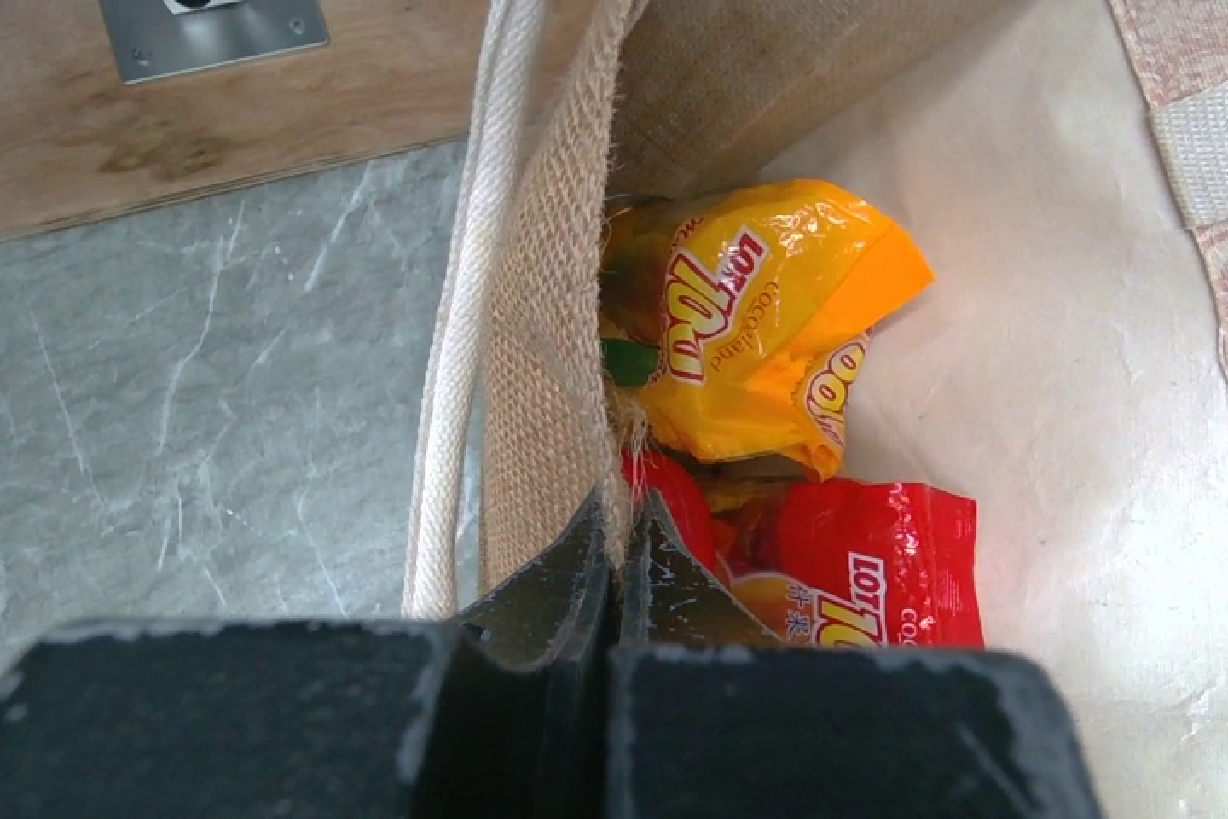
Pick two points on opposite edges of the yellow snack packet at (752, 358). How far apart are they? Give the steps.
True size ≈ 10.4 cm
Endpoints: (738, 458), (779, 183)
Size in pixels = √((779 − 738)² + (458 − 183)²) = 278 px
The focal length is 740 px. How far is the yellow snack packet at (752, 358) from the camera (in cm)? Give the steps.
Depth = focal length × true size ÷ size in pixels = 740 × 10.4 ÷ 278 = 27.7 cm
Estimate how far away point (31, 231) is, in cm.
35.4
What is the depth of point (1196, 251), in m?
0.227
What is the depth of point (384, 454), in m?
0.367
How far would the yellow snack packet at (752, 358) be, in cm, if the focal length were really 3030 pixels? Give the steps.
Depth = focal length × true size ÷ size in pixels = 3030 × 10.4 ÷ 278 = 113.4 cm
